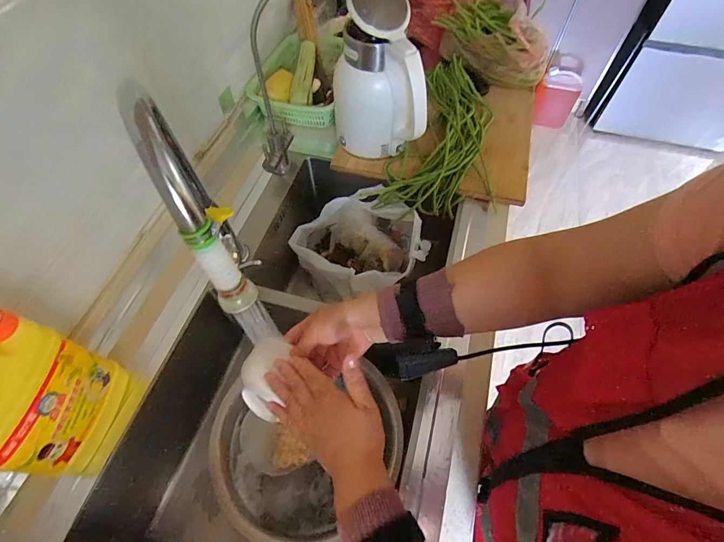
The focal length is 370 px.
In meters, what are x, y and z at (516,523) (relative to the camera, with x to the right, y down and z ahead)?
(0.140, 0.228, 0.332)

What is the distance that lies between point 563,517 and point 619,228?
0.776ft

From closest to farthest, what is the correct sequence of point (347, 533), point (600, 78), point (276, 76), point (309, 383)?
1. point (347, 533)
2. point (309, 383)
3. point (276, 76)
4. point (600, 78)

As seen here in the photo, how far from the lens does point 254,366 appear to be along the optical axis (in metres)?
0.493

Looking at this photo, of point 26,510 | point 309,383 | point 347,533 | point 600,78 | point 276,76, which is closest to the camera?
point 347,533

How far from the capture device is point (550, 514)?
27.8 centimetres

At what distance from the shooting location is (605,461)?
257mm

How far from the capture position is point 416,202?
2.339 ft

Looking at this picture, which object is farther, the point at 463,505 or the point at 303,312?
the point at 303,312

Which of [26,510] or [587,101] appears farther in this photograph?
[587,101]

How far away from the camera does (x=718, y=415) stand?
19.3 centimetres

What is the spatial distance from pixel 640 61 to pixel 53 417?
85.63 inches

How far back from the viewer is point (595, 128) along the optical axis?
6.091 ft

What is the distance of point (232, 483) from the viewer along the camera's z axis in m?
0.556

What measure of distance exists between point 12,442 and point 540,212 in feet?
6.456

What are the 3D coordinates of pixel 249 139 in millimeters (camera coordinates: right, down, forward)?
(-248, -291, 813)

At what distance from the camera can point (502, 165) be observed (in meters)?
0.751

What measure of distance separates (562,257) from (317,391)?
29.6cm

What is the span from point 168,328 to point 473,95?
757mm

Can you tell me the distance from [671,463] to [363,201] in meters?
0.597

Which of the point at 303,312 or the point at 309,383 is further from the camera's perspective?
the point at 303,312

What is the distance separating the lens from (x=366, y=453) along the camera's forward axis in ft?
1.164

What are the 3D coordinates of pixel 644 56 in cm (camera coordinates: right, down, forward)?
(117.5, -89.2, 152.9)
